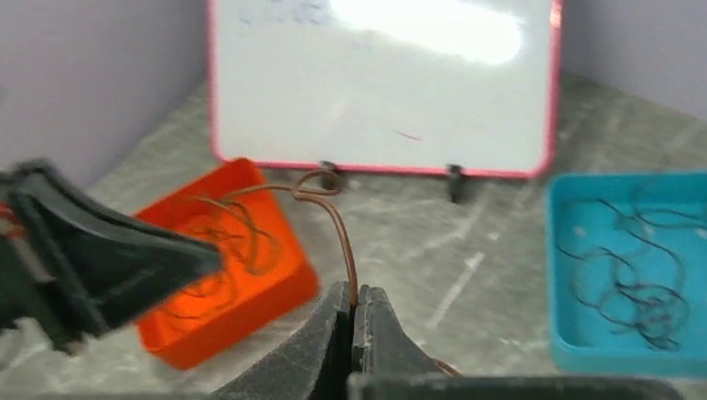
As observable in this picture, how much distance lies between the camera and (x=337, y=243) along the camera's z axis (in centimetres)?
64.8

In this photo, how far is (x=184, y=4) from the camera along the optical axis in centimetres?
81.9

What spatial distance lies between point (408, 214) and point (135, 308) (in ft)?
1.186

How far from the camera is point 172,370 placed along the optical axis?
0.608 meters

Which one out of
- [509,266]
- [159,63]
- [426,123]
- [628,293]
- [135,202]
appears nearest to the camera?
[628,293]

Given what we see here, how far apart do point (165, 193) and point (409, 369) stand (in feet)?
2.363

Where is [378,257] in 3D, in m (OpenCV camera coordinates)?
(0.028, 0.064, 0.624)

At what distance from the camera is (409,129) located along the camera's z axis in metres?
0.636

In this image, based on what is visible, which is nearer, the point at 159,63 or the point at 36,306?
the point at 36,306

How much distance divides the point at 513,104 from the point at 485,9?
0.101 m

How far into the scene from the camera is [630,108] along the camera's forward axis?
0.655 m

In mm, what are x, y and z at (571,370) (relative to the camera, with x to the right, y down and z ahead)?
(196, 153, 494)

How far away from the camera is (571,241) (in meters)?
0.573

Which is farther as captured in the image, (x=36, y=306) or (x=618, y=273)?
(x=618, y=273)

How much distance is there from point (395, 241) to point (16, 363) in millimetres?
459

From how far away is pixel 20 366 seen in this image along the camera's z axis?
0.659 meters

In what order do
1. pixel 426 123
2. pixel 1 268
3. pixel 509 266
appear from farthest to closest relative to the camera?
1. pixel 426 123
2. pixel 509 266
3. pixel 1 268

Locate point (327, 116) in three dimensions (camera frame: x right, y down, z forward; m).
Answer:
(-0.030, -0.098, 0.676)

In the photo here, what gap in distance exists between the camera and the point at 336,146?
674 mm

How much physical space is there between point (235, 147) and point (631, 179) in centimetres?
46.3

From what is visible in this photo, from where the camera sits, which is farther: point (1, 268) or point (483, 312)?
point (483, 312)

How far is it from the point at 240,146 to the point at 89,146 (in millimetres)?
222

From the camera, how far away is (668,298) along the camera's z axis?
518 mm
